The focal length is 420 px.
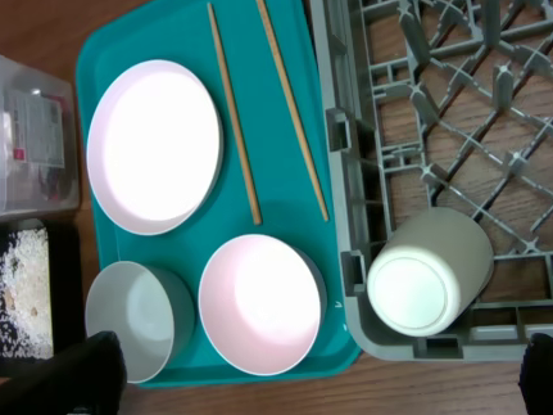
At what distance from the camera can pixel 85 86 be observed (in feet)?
1.721

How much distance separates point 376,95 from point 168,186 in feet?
0.801

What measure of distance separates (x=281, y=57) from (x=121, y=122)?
20.8 cm

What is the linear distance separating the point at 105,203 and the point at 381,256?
353 millimetres

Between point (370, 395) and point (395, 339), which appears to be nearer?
point (395, 339)

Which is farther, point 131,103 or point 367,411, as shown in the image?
point 131,103

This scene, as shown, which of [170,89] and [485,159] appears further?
[170,89]

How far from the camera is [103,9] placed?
1.756ft

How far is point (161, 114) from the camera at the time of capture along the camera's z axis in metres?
0.474

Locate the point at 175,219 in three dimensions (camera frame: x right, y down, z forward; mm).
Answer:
(-104, 12, 450)

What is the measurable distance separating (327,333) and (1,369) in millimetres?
490

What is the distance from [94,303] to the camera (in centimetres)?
46.3

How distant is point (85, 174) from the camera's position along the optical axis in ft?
1.775

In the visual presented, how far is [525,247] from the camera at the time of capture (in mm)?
296

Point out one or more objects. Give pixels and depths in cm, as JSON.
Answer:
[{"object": "cup", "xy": [427, 275], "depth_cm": 22.8}]

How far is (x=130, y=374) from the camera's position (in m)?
0.436

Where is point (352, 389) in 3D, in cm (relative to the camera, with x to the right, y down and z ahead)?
(6.8, 16.2, 36.5)

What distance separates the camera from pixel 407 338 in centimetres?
25.6
